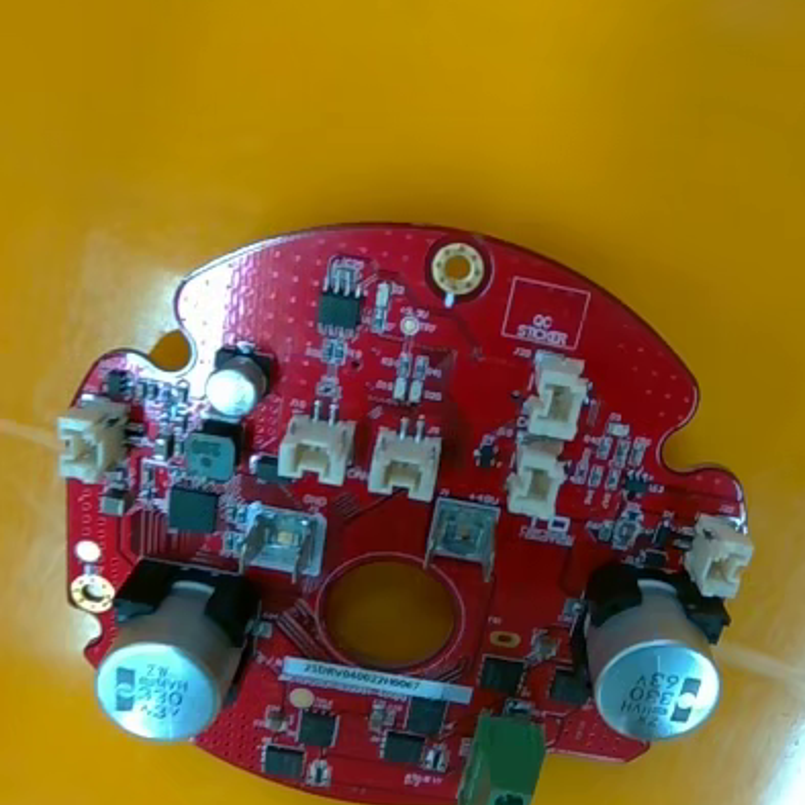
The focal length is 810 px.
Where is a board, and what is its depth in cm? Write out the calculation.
Pixel: (407, 507)
Endpoints: (74, 395), (720, 640)
Size in pixels = sqrt((720 - 74)**2 + (640 - 395)**2) = 691 px
Physical size ~ 8.9 cm
Depth = focal length * physical size / size in pixels = 810 * 8.9 / 691 = 10.4 cm
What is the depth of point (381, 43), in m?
0.102
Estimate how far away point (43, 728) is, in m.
0.127
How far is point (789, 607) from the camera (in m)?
0.125
